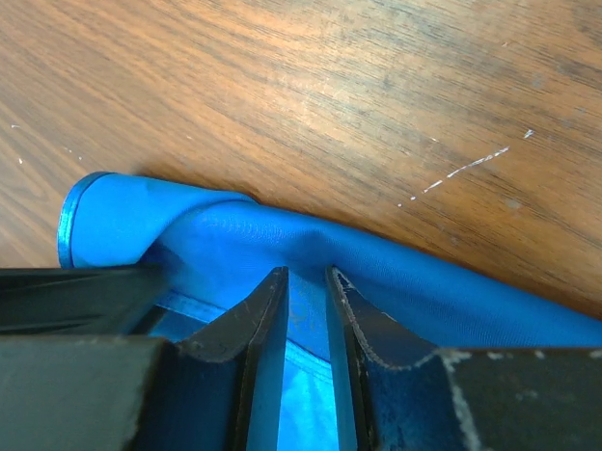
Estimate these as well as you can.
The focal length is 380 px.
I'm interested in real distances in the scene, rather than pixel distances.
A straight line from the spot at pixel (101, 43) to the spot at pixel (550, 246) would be 20.5 cm long.
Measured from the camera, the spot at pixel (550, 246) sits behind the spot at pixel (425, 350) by 3.4 cm.
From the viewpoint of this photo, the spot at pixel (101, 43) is 18.2 cm away.
